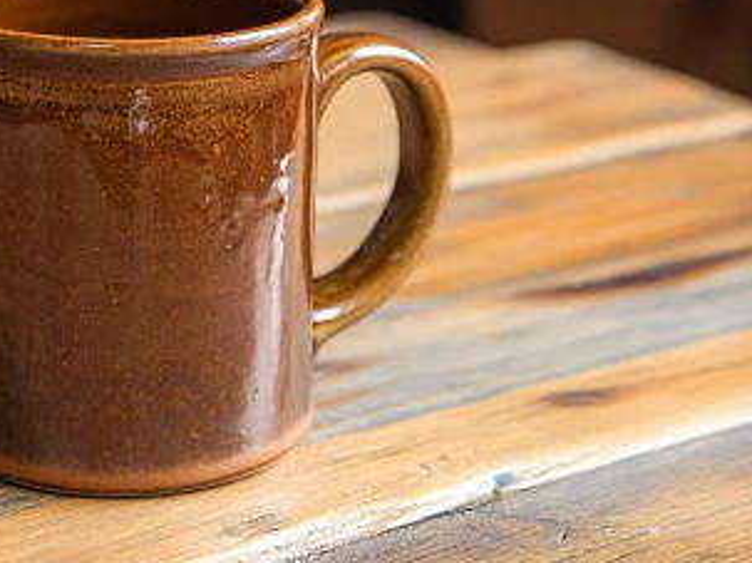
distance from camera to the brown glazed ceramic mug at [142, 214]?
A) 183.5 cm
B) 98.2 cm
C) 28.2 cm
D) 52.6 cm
D
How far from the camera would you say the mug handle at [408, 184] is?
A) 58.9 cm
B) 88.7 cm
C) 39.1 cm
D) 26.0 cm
A
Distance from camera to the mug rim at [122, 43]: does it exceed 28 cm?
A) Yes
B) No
A
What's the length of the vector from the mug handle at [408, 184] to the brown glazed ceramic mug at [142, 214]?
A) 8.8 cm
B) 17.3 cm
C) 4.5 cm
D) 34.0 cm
A
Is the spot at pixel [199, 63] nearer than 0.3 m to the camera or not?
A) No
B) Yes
A
